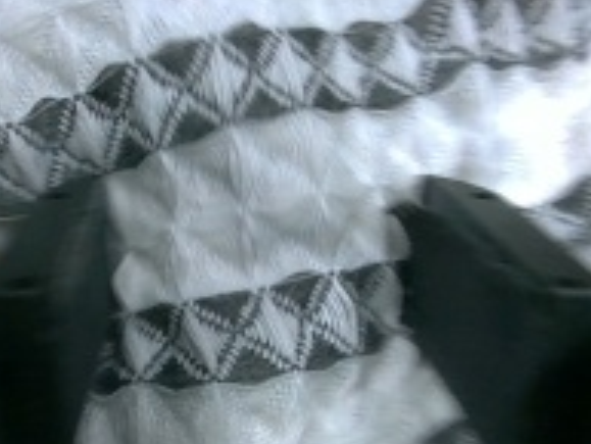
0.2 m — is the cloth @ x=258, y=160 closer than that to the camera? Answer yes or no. yes
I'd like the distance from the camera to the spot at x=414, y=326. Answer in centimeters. Looks like 9.9 cm.
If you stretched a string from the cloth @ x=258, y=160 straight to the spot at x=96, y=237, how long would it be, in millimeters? That's roughly 25 mm.
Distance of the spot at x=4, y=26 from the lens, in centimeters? 8.8 cm, roughly.
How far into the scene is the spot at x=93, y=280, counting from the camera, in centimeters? Approximately 8.3 cm.
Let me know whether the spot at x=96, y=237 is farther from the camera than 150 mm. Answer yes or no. no
